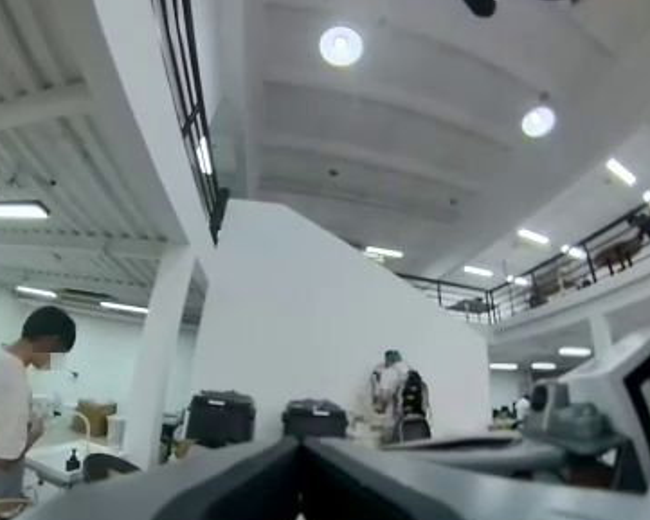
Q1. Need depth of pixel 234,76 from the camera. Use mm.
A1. Roughly 3466 millimeters from the viewpoint.

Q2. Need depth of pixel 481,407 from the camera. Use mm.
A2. Roughly 3313 millimeters from the viewpoint.

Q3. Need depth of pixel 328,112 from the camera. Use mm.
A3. Roughly 5356 millimeters from the viewpoint.

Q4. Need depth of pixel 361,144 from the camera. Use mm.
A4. Roughly 5969 millimeters from the viewpoint.

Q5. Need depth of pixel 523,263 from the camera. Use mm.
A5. Roughly 8697 millimeters from the viewpoint.

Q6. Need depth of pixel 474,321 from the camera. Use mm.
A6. Roughly 6427 millimeters from the viewpoint.

